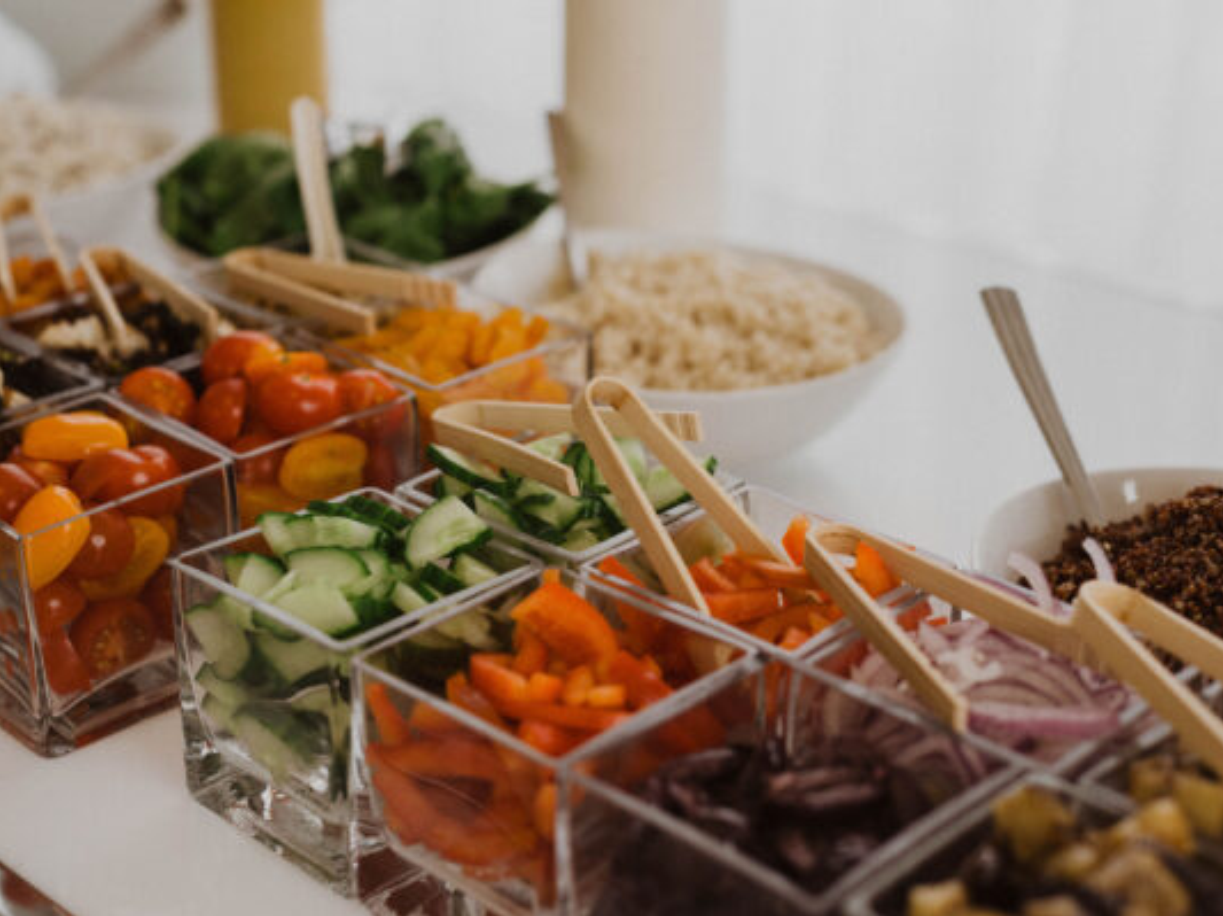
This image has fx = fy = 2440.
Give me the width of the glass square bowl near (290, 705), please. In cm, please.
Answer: 11.2 cm.
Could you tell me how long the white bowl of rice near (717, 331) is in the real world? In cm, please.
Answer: 21.3 cm.
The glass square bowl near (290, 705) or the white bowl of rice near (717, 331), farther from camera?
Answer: The white bowl of rice.
